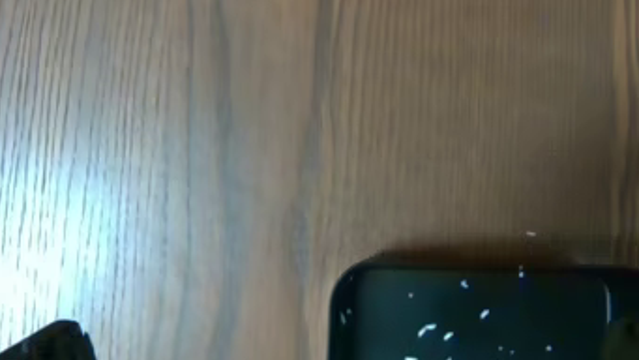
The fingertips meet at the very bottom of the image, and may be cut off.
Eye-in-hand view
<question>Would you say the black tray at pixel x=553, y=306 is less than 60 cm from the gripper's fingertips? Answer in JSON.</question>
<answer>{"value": true}</answer>
